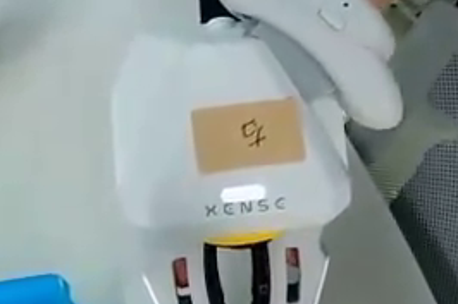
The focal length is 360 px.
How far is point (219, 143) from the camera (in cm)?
8.3
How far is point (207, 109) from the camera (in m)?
0.084
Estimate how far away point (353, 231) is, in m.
0.278
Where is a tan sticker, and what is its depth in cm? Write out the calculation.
Pixel: (238, 136)
Opposite edges: (193, 142), (301, 129)
Size in the image = sqrt((301 - 193)^2 + (142 - 129)^2) = 109 px
Real size ≈ 2.6 cm
Distance = focal length * real size / size in the image = 360 * 2.6 / 109 = 8.6 cm
